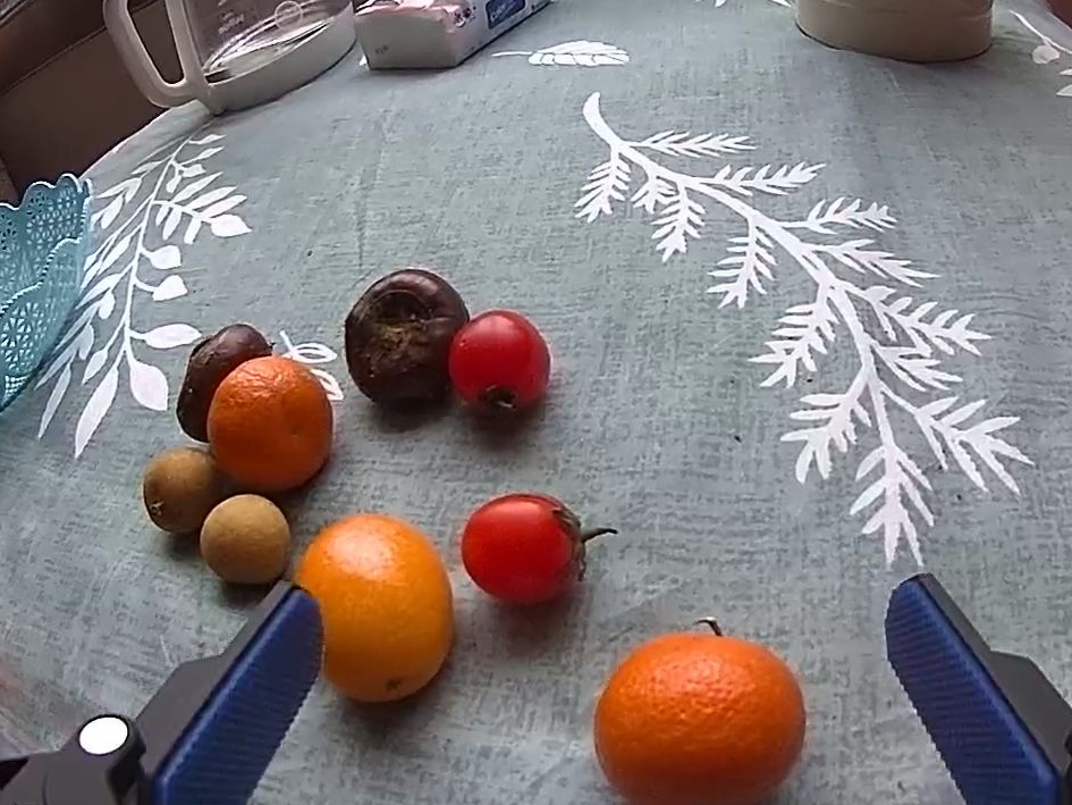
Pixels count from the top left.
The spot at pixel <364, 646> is 1in above the work surface.
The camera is 6in above the work surface.
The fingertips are 1in off the work surface.
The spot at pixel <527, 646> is 0in above the work surface.
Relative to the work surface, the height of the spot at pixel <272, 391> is 1in.
